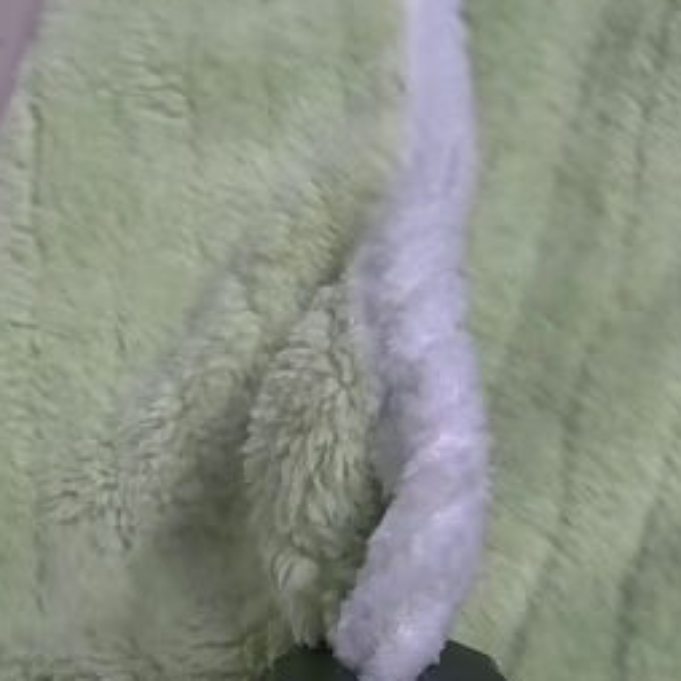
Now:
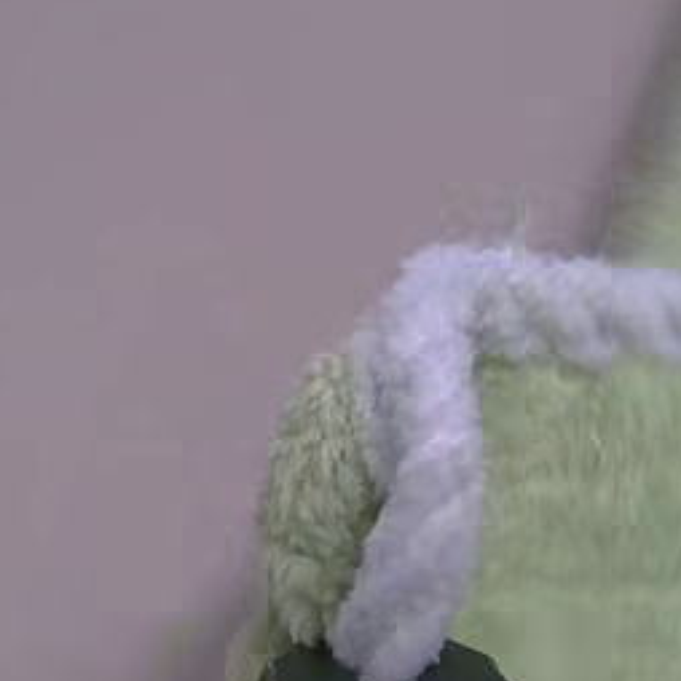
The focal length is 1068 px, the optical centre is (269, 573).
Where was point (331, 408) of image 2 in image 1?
moved
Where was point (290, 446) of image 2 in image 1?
moved
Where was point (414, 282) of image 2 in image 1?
moved
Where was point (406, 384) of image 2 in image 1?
moved
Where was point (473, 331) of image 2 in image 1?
moved
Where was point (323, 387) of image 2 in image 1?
moved
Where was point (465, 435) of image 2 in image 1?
moved
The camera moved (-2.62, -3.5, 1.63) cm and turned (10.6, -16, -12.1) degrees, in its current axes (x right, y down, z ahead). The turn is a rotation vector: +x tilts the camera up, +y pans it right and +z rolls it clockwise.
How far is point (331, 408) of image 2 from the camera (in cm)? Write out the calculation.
In image 1: it moved, so can't triangulate
Estimated depth ≈ 8.9 cm
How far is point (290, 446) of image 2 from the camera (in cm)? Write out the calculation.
In image 1: it moved, so can't triangulate
Estimated depth ≈ 9.2 cm
